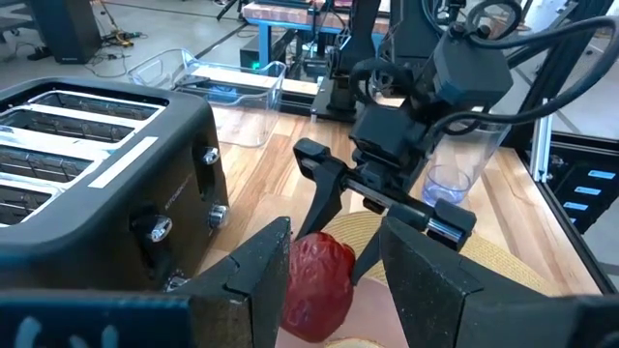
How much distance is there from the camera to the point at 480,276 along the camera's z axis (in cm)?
6.5

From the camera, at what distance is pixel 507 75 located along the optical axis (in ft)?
0.702

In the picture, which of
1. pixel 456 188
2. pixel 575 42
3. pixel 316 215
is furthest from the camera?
pixel 575 42

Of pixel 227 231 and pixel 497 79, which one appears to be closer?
pixel 497 79

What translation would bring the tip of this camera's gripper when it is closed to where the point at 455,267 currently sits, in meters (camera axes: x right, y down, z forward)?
(0.022, 0.001, -0.040)

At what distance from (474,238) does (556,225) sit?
150mm

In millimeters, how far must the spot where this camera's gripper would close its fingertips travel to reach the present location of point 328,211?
196

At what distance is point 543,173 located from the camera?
0.562m

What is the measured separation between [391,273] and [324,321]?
175mm

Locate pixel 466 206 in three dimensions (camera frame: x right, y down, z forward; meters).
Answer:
(0.244, 0.046, 0.491)

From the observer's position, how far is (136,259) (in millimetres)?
242

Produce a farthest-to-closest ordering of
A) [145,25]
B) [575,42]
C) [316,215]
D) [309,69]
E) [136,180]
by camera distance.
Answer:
[145,25] → [309,69] → [575,42] → [316,215] → [136,180]

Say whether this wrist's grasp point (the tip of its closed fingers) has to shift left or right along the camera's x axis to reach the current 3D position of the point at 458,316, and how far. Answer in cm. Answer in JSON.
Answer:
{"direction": "right", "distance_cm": 1.9}

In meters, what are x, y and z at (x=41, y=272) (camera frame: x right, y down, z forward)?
(-0.159, 0.056, 0.183)

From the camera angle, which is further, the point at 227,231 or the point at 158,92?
the point at 227,231

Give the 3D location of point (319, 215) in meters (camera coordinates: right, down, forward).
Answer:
(0.008, 0.036, 0.294)

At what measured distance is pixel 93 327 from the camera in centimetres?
3.6

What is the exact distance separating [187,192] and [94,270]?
0.115m

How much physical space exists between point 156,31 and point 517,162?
4603 mm

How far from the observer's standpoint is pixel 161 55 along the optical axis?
0.627 metres

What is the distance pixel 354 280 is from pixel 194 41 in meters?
4.229

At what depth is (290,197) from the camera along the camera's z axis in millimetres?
477

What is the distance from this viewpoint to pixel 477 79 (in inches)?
8.44

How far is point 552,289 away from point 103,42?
4516 millimetres

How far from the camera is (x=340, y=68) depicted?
1.933ft

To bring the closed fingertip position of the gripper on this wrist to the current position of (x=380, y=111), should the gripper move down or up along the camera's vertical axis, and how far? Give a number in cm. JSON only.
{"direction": "up", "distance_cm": 7.3}

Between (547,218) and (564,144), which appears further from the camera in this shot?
(564,144)
